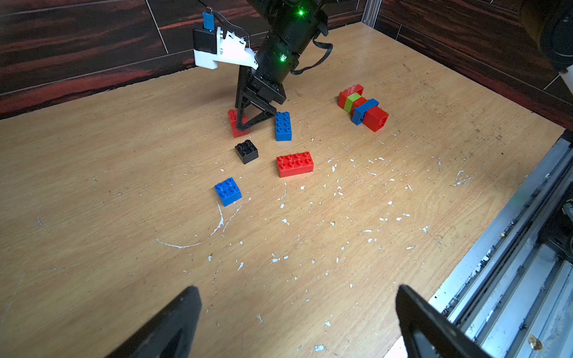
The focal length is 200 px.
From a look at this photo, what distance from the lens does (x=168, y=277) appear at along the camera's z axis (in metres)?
0.266

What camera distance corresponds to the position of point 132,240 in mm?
290

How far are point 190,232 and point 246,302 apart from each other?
12.7 cm

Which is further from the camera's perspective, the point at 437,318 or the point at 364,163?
the point at 364,163

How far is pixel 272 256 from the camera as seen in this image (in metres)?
0.289

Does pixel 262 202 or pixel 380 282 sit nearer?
pixel 380 282

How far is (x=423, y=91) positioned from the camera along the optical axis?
54.4 cm

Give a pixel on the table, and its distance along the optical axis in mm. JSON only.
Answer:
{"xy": [93, 186], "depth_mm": 335}

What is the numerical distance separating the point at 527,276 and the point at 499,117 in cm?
38.6

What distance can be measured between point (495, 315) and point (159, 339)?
389mm

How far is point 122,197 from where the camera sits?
0.327m

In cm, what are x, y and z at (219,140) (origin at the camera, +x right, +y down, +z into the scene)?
(-14.6, -7.4, 40.2)

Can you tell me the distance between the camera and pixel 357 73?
1.890 feet

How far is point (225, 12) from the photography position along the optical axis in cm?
51.6

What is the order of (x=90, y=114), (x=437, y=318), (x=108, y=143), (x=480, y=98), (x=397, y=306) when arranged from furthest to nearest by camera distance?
(x=480, y=98)
(x=90, y=114)
(x=108, y=143)
(x=397, y=306)
(x=437, y=318)

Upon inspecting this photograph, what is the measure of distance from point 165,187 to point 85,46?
35.7 cm

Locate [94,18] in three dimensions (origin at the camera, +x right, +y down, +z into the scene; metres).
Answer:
(-0.397, -0.302, 0.401)

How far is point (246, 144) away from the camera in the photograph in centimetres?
37.5
